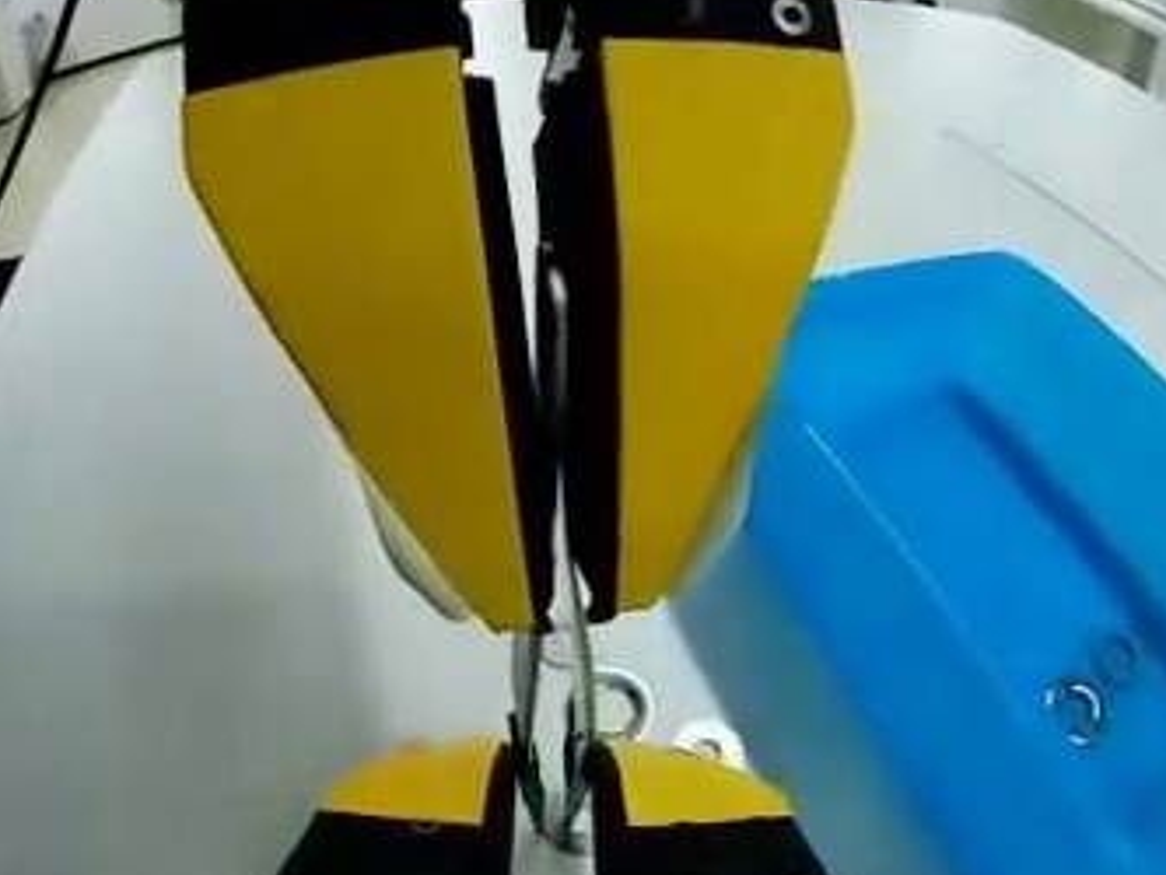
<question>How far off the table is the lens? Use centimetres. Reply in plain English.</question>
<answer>It's 15.2 centimeters up.</answer>
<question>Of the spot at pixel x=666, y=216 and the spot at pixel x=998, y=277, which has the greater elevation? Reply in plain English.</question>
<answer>It's the spot at pixel x=666, y=216.</answer>
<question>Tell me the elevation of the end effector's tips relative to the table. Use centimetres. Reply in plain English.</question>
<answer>I'd estimate 2.2 centimeters.</answer>
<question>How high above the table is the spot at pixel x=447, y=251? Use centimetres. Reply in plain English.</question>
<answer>Its height is 12.5 centimeters.</answer>
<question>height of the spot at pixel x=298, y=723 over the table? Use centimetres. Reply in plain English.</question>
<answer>Its height is 0.0 centimeters.</answer>
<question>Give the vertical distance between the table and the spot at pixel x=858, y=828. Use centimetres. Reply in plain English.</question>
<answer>Its height is 0.0 centimeters.</answer>
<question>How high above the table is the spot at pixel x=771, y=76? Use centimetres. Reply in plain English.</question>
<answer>It's 13.6 centimeters up.</answer>
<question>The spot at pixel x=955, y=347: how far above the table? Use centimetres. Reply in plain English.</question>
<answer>Its height is 2.0 centimeters.</answer>
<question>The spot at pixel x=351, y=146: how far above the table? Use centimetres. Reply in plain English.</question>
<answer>Its height is 13.2 centimeters.</answer>
